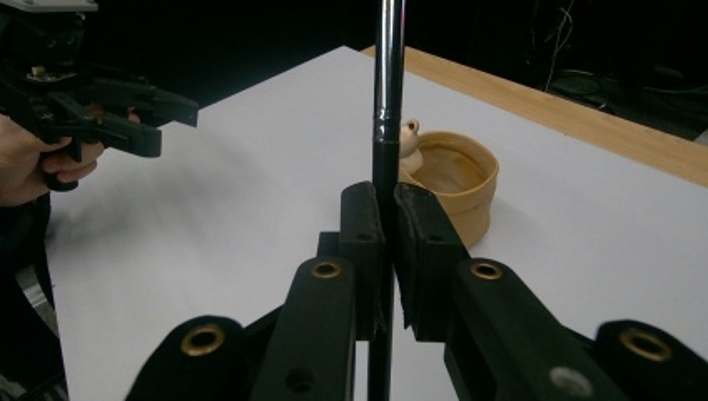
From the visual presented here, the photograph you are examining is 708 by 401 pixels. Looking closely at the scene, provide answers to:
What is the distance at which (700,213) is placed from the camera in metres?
0.298

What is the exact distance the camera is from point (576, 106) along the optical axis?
463mm

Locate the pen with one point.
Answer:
(386,92)

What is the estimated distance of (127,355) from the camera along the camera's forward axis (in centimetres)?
27.3

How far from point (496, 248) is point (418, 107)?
0.765 ft

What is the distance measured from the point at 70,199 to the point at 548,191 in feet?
1.697

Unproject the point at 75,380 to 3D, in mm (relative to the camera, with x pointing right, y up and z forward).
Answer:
(-203, -132, 264)

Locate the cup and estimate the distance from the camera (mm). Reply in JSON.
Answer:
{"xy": [453, 182], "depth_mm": 312}

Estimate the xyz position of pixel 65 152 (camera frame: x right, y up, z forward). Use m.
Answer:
(-0.239, 0.039, 0.299)

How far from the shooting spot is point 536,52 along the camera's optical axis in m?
1.652

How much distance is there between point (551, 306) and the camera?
258 mm

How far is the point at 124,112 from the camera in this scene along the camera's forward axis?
0.319 meters

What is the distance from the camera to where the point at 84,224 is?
0.384 m

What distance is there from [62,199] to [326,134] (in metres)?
0.319

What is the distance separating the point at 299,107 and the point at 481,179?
0.991 feet

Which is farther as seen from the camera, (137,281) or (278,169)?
(278,169)

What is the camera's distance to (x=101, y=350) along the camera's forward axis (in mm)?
279

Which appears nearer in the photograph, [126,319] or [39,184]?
[126,319]

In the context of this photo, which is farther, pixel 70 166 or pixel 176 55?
pixel 176 55
